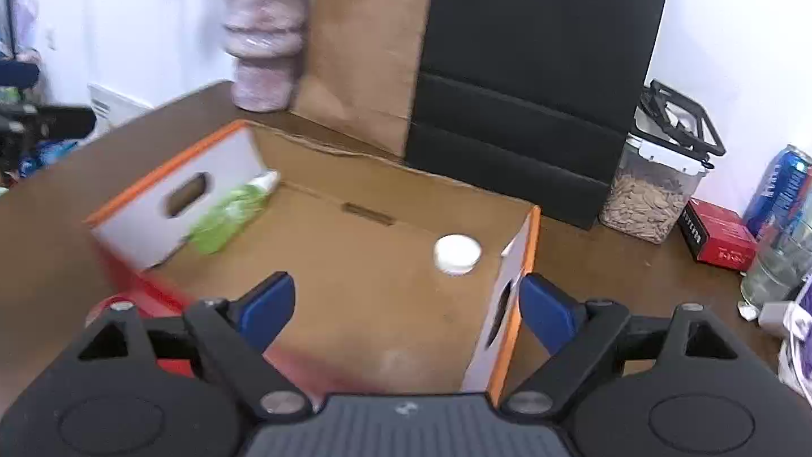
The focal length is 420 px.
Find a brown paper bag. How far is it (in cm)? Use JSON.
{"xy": [368, 43], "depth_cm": 54.3}
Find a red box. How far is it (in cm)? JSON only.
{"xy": [719, 238], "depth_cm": 41.1}
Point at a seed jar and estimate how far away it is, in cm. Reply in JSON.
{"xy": [657, 190], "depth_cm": 43.1}
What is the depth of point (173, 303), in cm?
24.1
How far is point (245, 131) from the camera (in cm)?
44.8
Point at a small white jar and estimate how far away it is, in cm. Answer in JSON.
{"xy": [457, 253], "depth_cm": 38.7}
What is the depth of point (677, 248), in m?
0.457
